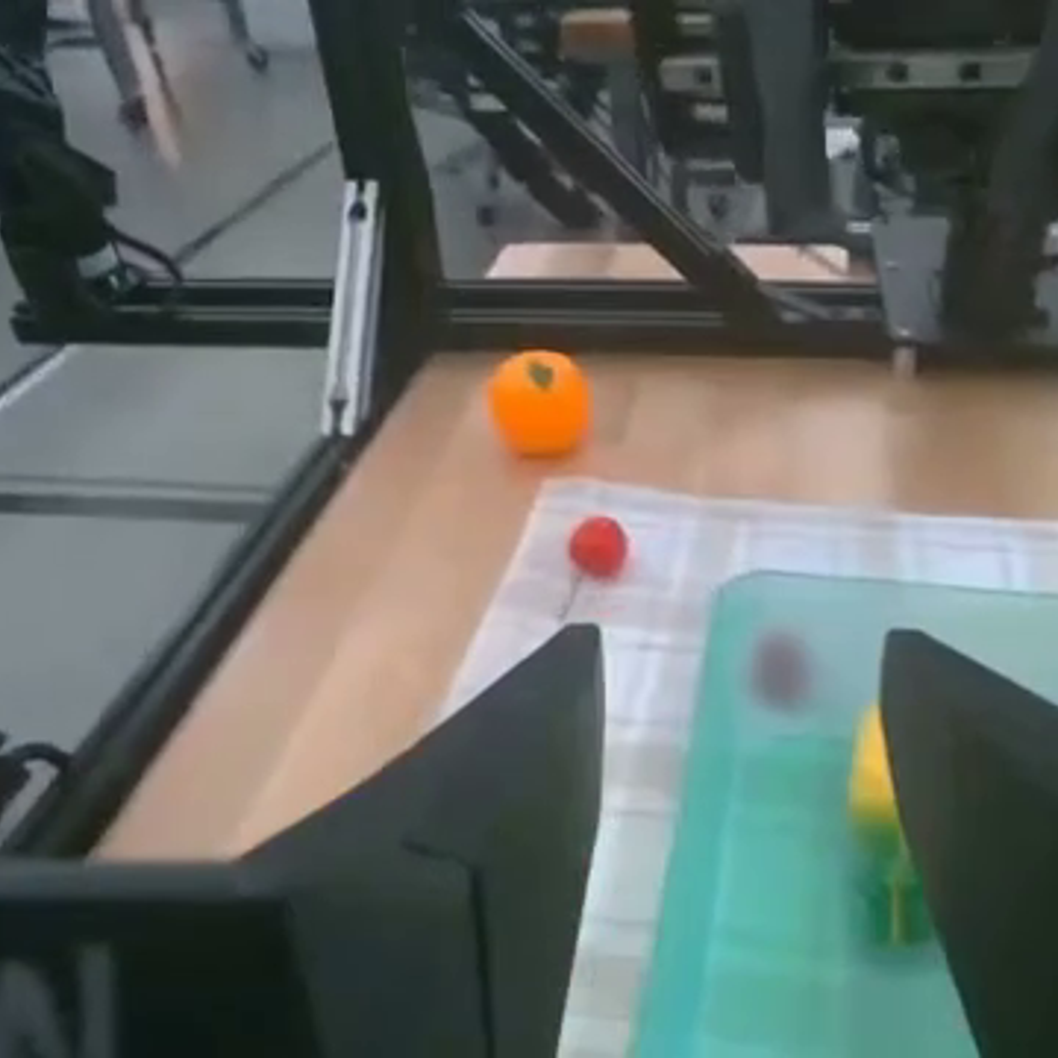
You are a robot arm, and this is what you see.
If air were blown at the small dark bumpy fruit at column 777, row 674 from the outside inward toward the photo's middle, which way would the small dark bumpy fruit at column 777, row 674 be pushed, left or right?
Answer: left
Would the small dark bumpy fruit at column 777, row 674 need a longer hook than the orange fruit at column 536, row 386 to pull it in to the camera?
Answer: no
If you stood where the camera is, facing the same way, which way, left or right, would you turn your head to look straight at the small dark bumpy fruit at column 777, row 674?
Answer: right
